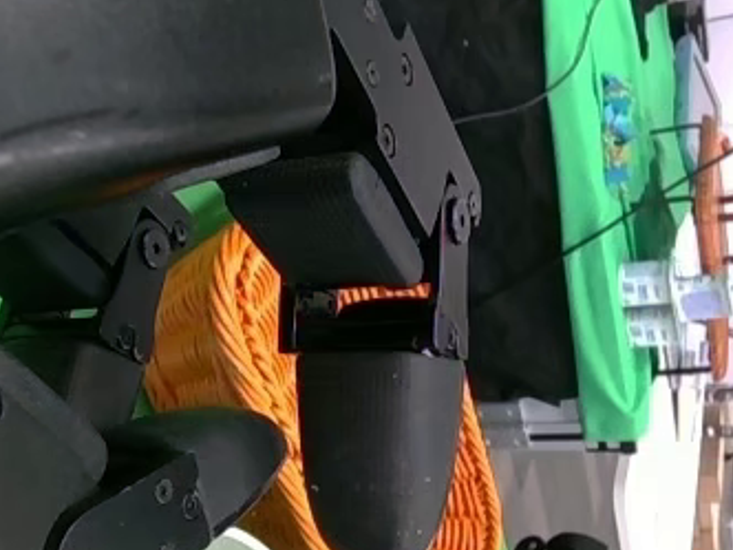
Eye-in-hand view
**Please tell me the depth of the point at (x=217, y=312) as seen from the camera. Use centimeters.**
About 31.5 centimeters.

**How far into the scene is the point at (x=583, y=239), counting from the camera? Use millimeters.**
About 969 millimeters.

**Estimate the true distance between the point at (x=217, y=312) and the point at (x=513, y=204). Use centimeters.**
About 69.7 centimeters.

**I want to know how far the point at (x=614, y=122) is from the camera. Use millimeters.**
About 1020 millimeters.

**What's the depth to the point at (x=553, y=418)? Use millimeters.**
About 1091 millimeters.

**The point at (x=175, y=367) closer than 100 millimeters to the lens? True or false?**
False.

